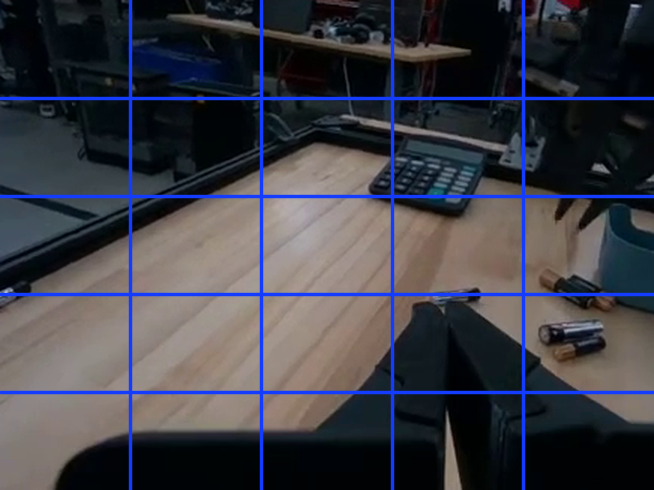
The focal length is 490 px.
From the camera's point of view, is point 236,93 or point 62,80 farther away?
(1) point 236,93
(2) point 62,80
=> (2) point 62,80
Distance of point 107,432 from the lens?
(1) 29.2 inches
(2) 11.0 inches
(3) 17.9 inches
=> (2) 11.0 inches
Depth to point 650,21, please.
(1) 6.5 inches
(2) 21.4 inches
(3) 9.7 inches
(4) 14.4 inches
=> (3) 9.7 inches
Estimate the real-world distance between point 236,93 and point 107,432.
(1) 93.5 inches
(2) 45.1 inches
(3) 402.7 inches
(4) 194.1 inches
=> (1) 93.5 inches
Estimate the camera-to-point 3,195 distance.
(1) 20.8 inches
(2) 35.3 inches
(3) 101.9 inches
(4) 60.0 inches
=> (3) 101.9 inches
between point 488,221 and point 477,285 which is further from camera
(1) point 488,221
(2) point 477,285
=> (1) point 488,221
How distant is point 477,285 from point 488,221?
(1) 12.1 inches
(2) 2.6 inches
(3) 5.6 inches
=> (3) 5.6 inches
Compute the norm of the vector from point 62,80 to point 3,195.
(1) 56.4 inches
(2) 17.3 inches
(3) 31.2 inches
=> (1) 56.4 inches
